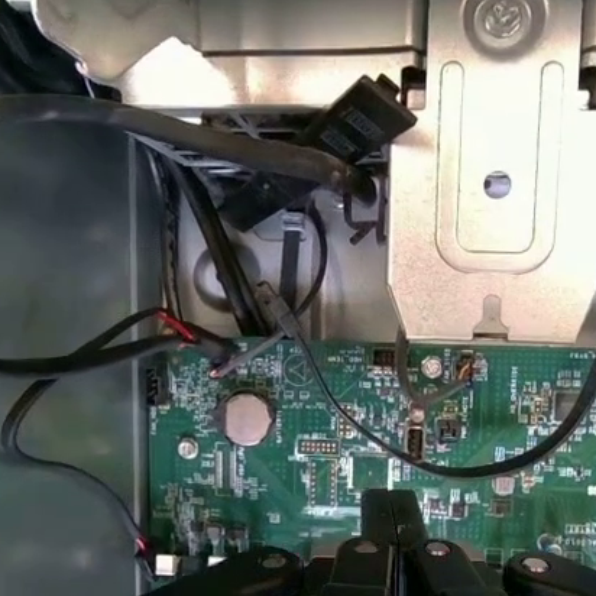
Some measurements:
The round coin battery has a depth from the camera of 22.0 cm.
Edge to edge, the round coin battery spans 2.3 cm.
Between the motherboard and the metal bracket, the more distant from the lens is the motherboard.
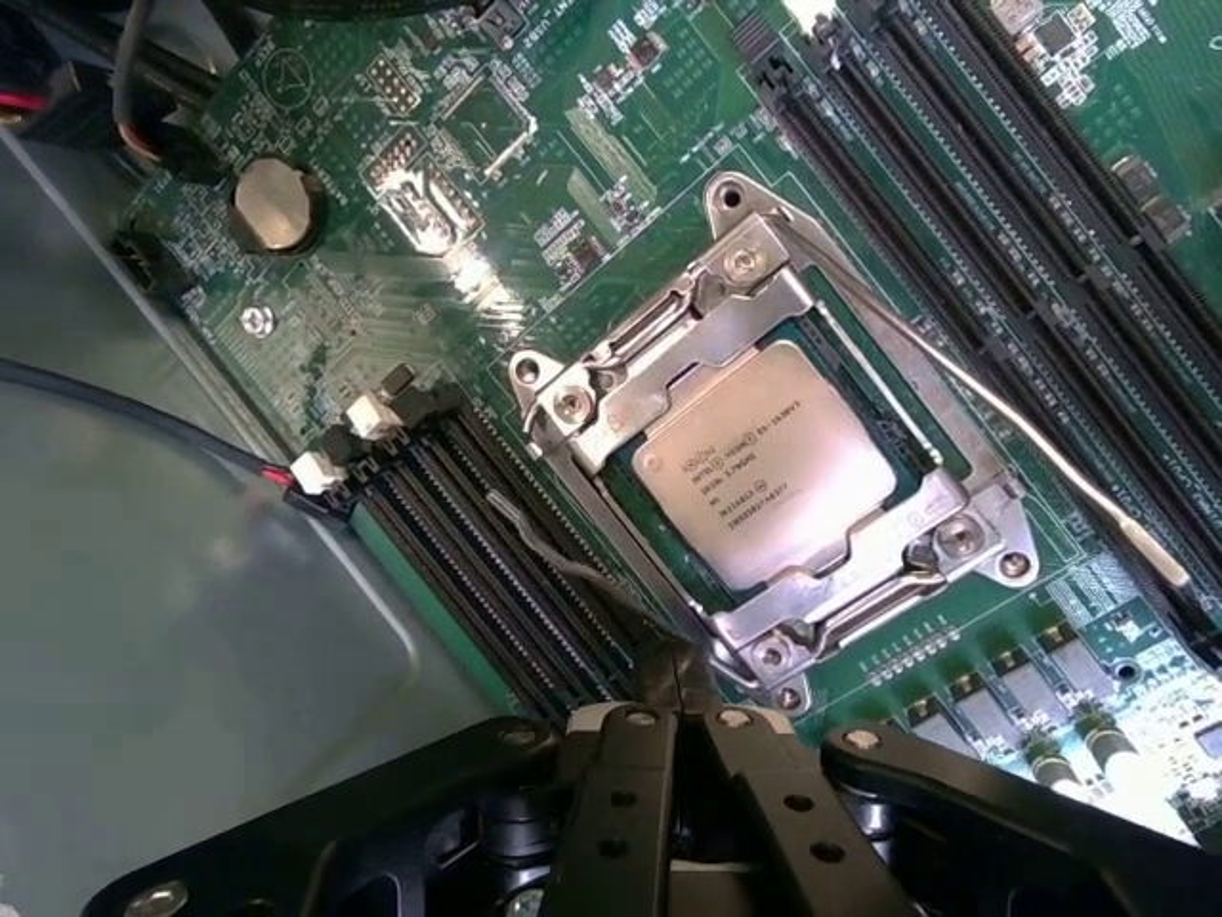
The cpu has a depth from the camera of 15.4 cm.
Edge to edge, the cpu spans 4.3 cm.
